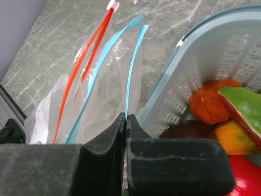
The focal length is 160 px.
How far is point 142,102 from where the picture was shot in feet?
1.124

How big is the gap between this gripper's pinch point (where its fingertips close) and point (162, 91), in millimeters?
40

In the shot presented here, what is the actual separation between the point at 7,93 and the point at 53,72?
0.210m

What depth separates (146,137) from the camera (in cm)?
8.7

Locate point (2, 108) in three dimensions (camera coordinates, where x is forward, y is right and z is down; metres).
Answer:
(0.527, -0.436, 0.038)

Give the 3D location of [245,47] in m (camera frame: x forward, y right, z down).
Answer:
(0.165, 0.117, -0.051)

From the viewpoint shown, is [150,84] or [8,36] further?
[8,36]

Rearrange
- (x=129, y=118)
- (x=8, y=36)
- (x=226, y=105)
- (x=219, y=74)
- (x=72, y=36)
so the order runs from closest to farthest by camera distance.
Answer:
(x=129, y=118)
(x=226, y=105)
(x=219, y=74)
(x=72, y=36)
(x=8, y=36)

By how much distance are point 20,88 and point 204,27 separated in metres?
0.565

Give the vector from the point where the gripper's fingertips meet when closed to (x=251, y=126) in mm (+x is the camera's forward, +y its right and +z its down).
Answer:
(11, 123, 13)

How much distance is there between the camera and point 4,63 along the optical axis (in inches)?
22.57

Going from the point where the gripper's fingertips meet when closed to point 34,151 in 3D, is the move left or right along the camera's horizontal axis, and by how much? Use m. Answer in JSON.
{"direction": "left", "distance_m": 0.017}

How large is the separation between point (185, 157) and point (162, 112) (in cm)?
16.4

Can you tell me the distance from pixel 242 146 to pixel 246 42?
0.137 m

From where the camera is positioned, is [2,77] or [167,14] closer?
[167,14]

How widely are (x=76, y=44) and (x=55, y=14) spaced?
0.516 ft

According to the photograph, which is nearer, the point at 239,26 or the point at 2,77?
the point at 239,26

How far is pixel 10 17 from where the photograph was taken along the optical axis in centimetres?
51.4

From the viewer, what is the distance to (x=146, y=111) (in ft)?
0.527

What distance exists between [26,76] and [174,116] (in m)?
0.494

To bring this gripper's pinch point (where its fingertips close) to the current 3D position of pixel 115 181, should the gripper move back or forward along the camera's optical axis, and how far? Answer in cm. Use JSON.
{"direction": "back", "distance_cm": 8.6}

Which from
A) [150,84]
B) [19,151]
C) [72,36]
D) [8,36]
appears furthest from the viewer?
[8,36]

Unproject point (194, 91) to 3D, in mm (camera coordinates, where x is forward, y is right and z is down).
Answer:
(262, 99, -9)

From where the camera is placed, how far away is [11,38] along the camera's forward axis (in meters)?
0.547

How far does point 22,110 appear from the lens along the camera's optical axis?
0.492 m

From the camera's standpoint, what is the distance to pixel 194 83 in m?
0.237

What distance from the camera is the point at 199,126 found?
23.0cm
